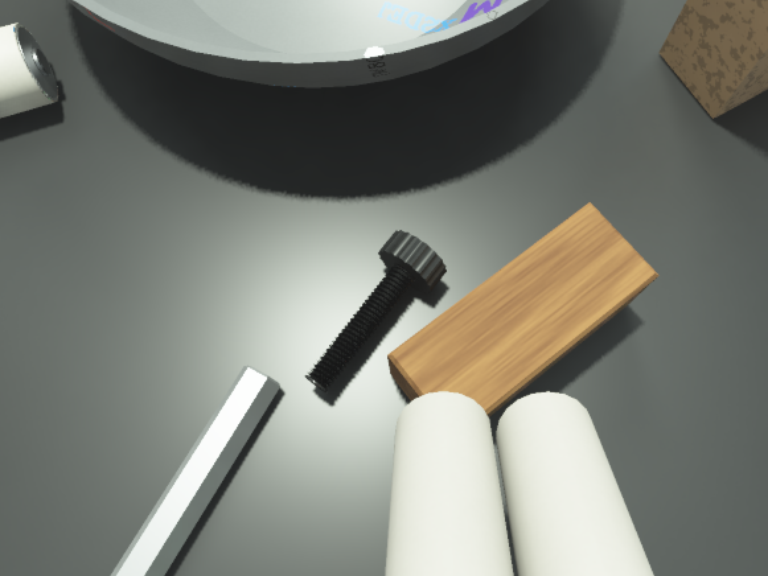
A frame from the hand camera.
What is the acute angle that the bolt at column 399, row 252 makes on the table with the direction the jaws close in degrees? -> 54°
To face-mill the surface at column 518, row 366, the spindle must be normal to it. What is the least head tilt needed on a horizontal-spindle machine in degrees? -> 90°
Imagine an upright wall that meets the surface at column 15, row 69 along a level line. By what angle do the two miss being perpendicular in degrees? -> 43°
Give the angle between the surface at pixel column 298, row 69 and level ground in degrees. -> 82°
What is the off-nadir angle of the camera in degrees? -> 19°
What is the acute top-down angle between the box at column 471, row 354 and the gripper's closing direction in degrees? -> 38°
